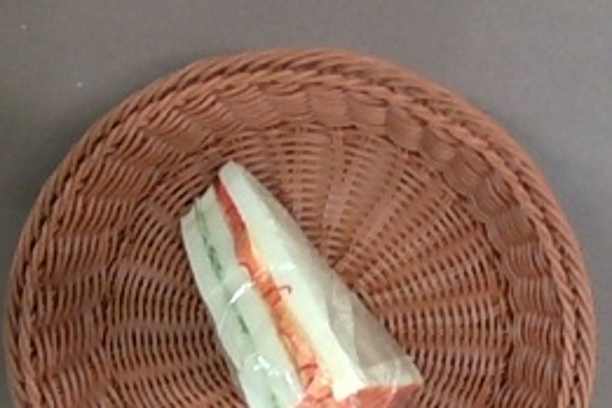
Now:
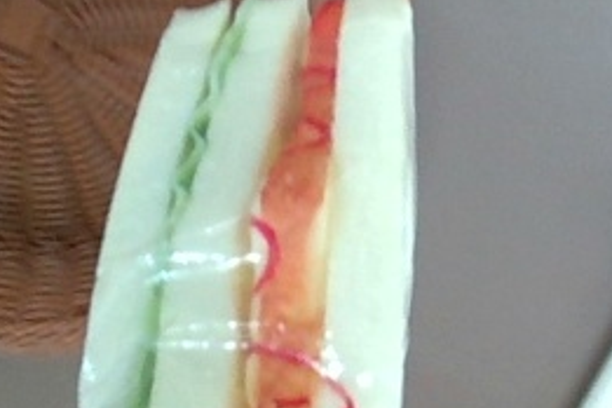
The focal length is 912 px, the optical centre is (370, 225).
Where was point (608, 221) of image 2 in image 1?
out of view
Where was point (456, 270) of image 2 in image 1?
out of view
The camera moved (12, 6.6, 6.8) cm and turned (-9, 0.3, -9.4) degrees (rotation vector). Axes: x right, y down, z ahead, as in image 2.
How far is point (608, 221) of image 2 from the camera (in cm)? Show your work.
In image 1: out of view, so can't triangulate
Depth ≈ 45.0 cm
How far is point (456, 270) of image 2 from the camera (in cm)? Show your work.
In image 1: out of view, so can't triangulate
Depth ≈ 46.2 cm
